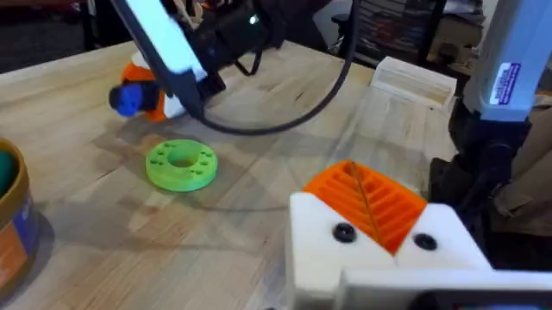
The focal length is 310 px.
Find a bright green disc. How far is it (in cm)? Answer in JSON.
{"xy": [181, 160], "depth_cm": 42.9}
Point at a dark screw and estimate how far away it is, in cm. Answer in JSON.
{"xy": [343, 231], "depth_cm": 11.4}
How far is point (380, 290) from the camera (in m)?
0.085
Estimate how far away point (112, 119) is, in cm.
48.9
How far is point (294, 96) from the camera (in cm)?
67.5
